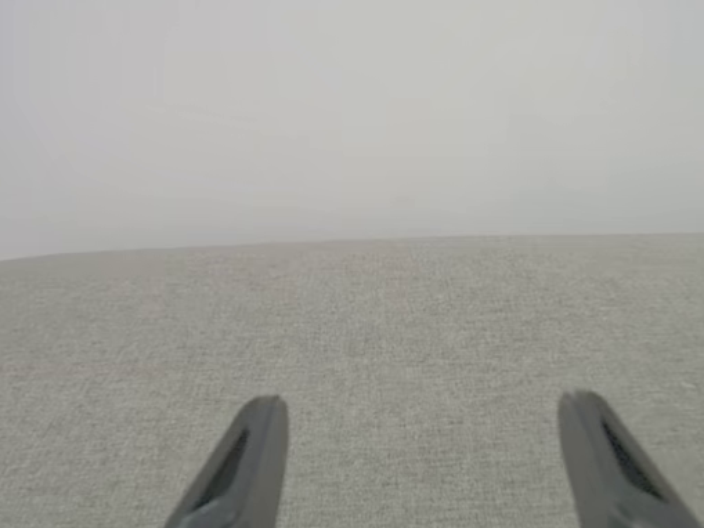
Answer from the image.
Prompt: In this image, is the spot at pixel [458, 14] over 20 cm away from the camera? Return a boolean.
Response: True

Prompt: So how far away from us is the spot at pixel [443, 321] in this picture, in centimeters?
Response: 32.0 cm

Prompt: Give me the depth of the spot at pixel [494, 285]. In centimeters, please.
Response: 34.9 cm

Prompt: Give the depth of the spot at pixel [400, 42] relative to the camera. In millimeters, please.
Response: 527 mm

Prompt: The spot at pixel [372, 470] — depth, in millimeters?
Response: 238 mm

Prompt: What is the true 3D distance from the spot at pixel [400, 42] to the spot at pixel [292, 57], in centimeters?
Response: 8.2 cm

